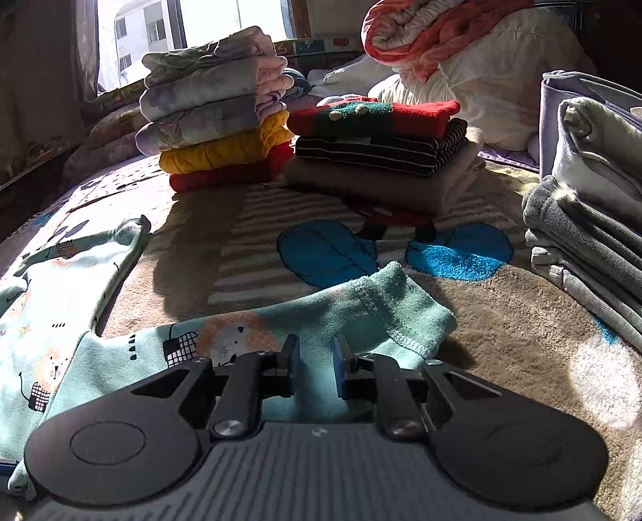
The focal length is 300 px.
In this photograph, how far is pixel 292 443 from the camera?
0.050m

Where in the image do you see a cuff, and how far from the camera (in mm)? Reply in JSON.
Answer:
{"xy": [401, 308], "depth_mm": 164}

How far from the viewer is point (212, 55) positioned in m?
0.344

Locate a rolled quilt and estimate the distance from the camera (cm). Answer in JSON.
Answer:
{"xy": [421, 31], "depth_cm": 55.5}

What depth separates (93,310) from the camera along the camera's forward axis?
0.209 metres

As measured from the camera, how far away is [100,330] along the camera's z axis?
209mm

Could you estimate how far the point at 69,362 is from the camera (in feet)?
0.535

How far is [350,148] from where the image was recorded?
0.319 meters

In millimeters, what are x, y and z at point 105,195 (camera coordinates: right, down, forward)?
(-529, -188, 594)

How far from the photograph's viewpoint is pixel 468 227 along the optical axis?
259 millimetres

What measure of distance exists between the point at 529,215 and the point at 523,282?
0.177 ft

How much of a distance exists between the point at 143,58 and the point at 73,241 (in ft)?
1.014

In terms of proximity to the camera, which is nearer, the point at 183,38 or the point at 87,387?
the point at 87,387

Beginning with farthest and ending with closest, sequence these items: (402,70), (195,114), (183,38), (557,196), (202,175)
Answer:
(183,38)
(402,70)
(202,175)
(195,114)
(557,196)

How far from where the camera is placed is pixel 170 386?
7.4 cm

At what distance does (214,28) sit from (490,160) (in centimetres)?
172.7

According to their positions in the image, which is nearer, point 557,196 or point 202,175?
point 557,196

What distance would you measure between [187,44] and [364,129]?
69.93 inches

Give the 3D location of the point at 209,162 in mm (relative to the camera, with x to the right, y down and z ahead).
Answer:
(-164, -165, 415)
